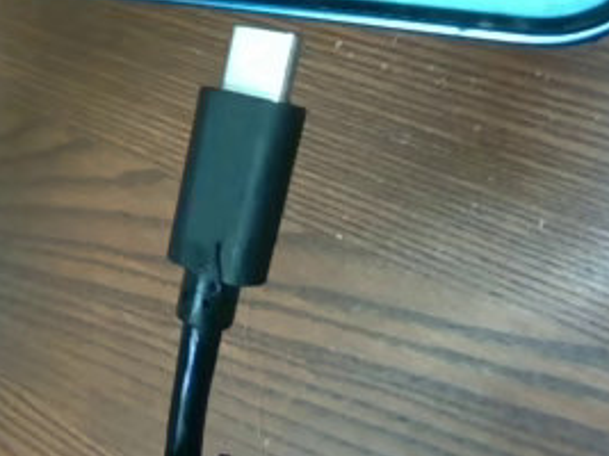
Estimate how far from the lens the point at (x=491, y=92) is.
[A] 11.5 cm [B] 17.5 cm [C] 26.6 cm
C

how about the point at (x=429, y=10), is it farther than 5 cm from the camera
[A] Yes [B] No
A

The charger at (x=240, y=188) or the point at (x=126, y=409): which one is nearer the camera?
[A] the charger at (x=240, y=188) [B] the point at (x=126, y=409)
A

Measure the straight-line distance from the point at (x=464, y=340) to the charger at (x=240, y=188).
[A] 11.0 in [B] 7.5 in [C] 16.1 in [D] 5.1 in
B

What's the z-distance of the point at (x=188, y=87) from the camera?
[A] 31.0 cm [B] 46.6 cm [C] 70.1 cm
A

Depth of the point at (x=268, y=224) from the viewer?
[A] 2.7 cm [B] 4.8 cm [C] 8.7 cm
C

